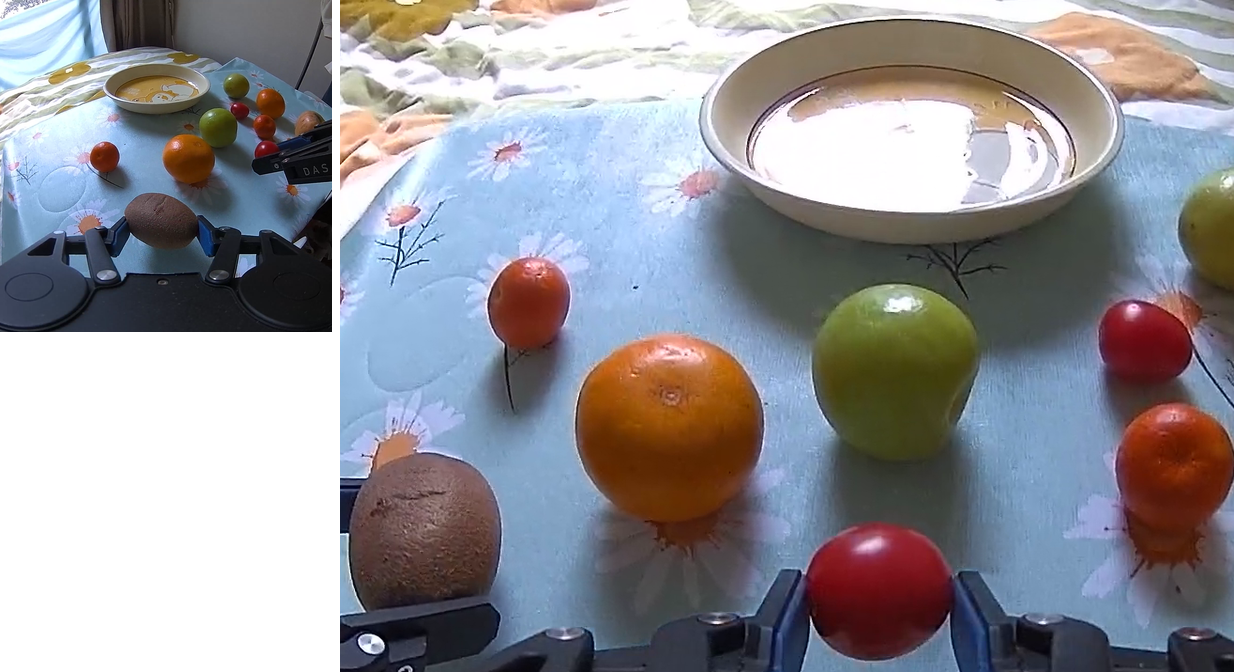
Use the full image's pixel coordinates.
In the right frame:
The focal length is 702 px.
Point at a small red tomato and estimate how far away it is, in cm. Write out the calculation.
Position in the image: (880, 592)
Edges: (866, 523), (894, 659)
Size in the image = sqrt((894 - 866)^2 + (659 - 523)^2) = 139 px
Real size: about 2.8 cm
Distance from the camera = focal length * real size / size in the image = 702 * 2.8 / 139 = 14.1 cm
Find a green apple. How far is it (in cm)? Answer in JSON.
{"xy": [894, 369], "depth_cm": 20.0}
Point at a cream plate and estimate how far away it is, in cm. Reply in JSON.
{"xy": [912, 220], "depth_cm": 25.5}
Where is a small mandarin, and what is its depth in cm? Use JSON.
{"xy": [527, 302], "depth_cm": 24.6}
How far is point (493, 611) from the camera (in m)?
0.17
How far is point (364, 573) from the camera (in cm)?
15.5
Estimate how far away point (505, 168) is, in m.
0.35
